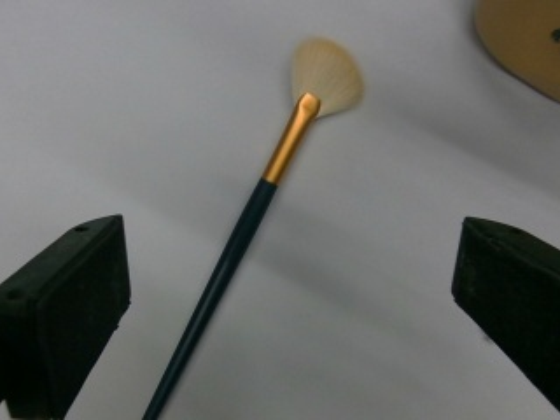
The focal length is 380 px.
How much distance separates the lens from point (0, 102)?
0.139m

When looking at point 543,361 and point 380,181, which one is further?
point 380,181

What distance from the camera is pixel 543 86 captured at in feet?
0.445

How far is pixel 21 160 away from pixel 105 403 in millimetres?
99

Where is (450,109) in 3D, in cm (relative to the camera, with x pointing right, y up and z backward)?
(6.3, 3.7, -14.4)

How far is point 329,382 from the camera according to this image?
144mm

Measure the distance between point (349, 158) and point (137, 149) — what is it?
0.080 m

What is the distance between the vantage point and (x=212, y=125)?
0.465ft

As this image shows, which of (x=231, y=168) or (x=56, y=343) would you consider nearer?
(x=56, y=343)

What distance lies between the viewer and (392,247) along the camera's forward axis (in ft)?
0.473

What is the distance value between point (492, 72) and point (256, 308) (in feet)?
0.407

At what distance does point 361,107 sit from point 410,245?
0.055 metres

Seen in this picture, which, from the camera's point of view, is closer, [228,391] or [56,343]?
[56,343]

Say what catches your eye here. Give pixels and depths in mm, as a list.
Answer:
- brush (273, 184): 141 mm

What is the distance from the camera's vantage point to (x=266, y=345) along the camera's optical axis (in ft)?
0.470

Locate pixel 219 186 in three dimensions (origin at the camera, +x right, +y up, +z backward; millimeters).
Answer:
(-23, 9, -142)

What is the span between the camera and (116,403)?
0.142 metres

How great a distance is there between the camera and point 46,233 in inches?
5.53
